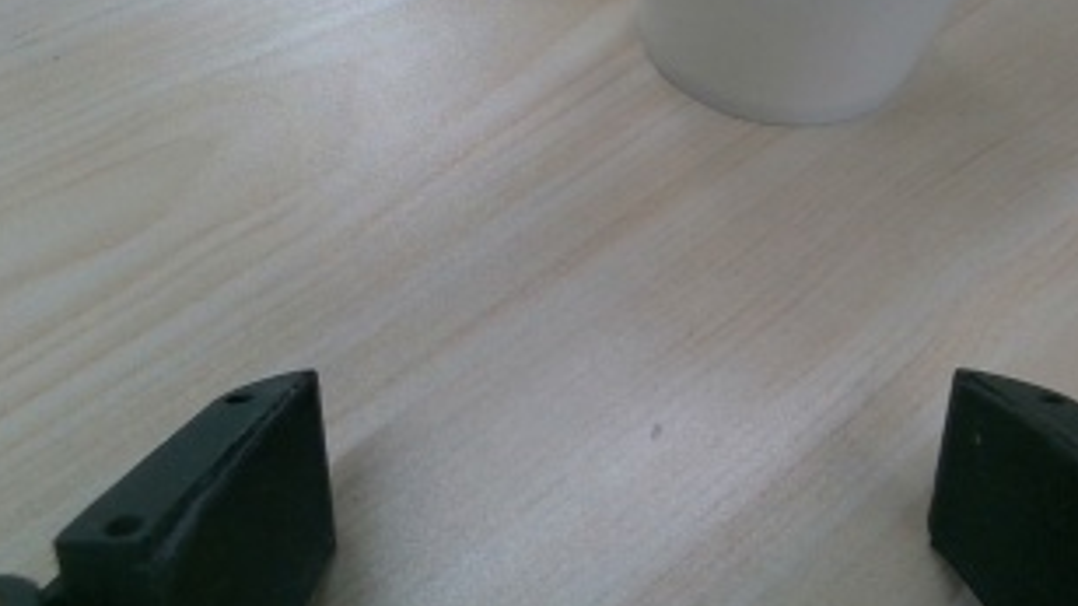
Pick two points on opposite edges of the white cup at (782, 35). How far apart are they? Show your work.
Actual size ~ 5.2 cm
Edges: (642, 35), (932, 35)
Size in pixels = 932 - 642 = 290 px
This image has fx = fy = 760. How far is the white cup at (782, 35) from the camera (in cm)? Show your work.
Distance from the camera = focal length * actual size / size in pixels = 760 * 5.2 / 290 = 13.6 cm
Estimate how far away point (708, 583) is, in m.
0.101
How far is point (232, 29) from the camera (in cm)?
15.7
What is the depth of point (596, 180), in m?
0.137
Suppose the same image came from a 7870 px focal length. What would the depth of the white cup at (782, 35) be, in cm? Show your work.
Distance from the camera = focal length * actual size / size in pixels = 7870 * 5.2 / 290 = 141.1 cm
